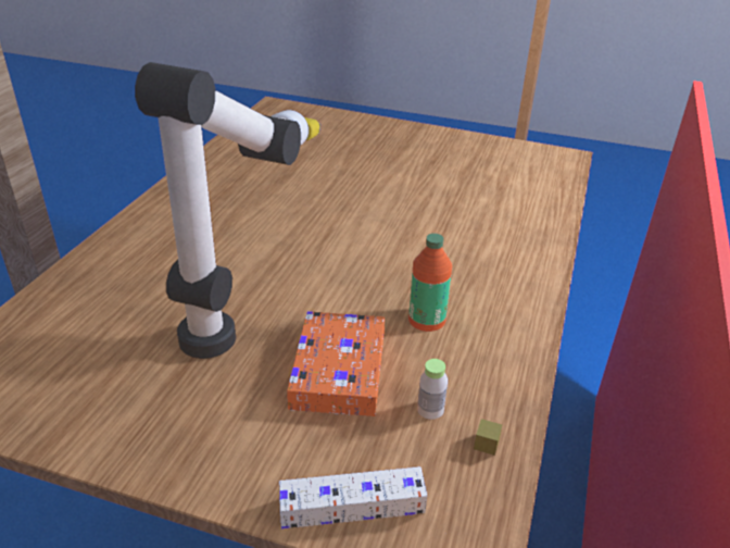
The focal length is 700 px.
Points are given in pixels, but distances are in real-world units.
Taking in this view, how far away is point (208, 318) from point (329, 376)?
0.228 metres

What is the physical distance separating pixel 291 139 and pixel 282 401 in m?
0.418

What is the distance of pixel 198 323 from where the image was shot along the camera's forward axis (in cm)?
115.4

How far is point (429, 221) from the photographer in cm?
155.4

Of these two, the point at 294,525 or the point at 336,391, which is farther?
the point at 336,391

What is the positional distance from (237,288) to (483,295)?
0.473 m

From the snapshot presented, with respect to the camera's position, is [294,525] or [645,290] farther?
[645,290]

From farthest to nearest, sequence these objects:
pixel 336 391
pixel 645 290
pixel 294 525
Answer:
pixel 645 290 > pixel 336 391 > pixel 294 525

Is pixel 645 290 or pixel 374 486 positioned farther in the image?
pixel 645 290

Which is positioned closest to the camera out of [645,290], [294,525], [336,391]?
[294,525]

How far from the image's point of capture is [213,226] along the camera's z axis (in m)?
1.511

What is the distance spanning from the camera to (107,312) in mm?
1269

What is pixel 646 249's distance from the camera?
6.164 ft

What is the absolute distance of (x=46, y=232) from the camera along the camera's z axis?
249.9 cm

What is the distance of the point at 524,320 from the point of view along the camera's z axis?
4.192ft

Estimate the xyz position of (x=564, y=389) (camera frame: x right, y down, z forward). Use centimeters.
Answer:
(69.0, 40.0, 237.8)

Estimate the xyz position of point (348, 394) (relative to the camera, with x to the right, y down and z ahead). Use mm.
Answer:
(-25, 182, 1058)

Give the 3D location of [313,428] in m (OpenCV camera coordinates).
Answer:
(-0.078, 0.234, 1.057)

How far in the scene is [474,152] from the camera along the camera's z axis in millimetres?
1844

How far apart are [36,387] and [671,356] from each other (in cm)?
108.0

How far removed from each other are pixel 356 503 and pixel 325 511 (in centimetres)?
4.2

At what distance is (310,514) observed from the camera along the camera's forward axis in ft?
2.976

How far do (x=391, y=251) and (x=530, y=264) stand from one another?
289mm
